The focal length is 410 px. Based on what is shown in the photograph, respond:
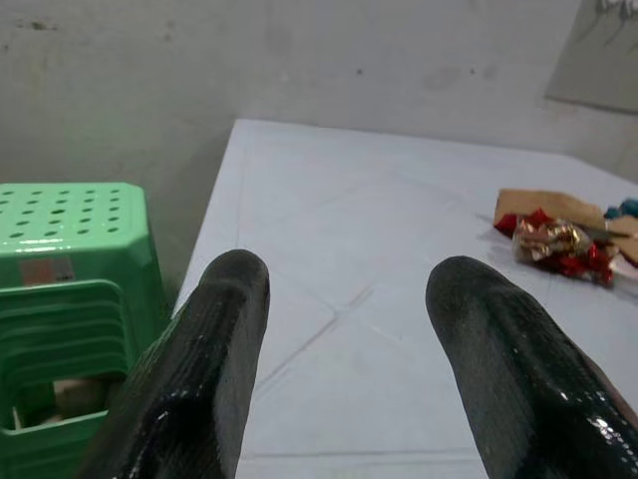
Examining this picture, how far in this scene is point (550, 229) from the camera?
0.345m

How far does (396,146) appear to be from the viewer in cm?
81.3

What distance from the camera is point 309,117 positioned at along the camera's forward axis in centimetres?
88.2

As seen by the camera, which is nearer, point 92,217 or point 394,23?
point 92,217

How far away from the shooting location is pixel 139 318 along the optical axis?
64.9cm

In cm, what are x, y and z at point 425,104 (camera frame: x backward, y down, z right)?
(-90.1, -29.9, 22.1)

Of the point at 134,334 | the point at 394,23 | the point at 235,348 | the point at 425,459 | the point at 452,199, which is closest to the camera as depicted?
the point at 235,348

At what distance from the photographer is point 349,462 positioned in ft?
0.517

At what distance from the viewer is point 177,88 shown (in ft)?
2.753

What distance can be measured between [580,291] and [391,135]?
633 millimetres

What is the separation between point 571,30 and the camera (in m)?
0.871

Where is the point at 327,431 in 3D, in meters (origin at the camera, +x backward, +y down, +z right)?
(-0.170, 0.081, 0.001)

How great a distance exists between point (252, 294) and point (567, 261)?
33.8 centimetres

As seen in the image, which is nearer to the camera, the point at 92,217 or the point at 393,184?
the point at 393,184

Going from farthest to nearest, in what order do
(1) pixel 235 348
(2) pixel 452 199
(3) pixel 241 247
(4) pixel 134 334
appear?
(4) pixel 134 334, (2) pixel 452 199, (3) pixel 241 247, (1) pixel 235 348

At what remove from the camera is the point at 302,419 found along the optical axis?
174 mm

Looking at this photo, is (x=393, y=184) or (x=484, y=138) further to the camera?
(x=484, y=138)

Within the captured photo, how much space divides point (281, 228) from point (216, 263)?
26.7 cm

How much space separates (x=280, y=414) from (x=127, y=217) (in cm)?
60.7

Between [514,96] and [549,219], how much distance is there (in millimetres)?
675

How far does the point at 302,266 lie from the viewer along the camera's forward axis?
0.297 meters

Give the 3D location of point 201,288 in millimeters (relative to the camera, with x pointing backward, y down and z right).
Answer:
(-77, 10, -24)

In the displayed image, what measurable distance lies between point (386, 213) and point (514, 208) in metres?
0.138
